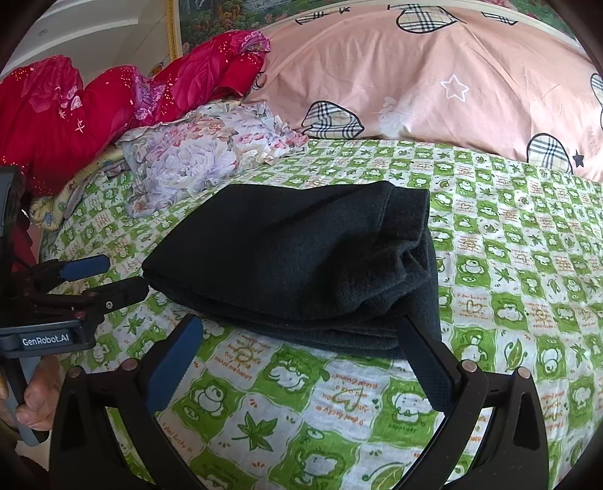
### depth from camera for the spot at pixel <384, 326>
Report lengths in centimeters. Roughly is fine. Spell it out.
twelve centimetres

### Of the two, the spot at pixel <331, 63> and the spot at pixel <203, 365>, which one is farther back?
the spot at pixel <331, 63>

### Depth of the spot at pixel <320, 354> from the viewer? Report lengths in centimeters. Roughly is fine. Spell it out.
fifteen centimetres

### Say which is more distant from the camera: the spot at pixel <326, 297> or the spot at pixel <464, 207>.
the spot at pixel <464, 207>

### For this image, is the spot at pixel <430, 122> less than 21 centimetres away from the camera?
no

